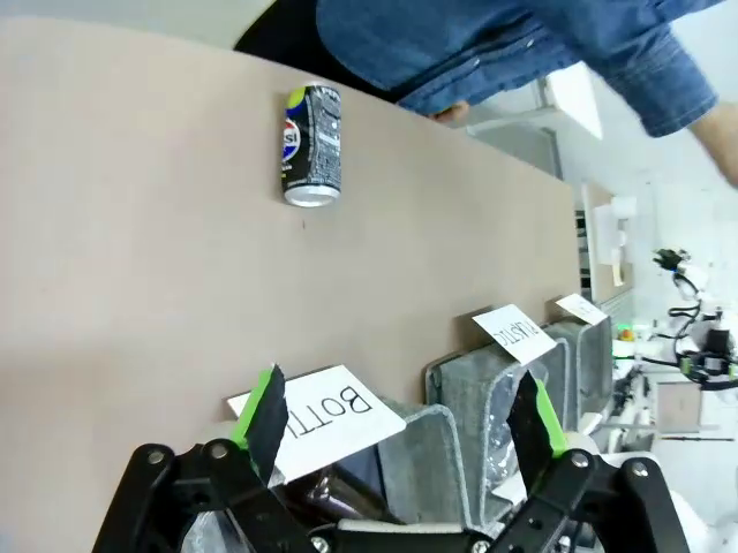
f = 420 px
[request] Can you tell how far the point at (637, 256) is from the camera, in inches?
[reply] 117.1
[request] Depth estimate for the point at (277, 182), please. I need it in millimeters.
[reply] 393
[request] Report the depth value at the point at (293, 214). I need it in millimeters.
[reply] 405
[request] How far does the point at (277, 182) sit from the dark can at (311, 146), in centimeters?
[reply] 5.0
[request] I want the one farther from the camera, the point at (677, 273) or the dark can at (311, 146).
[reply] point at (677, 273)
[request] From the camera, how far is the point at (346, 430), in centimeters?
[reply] 34.2
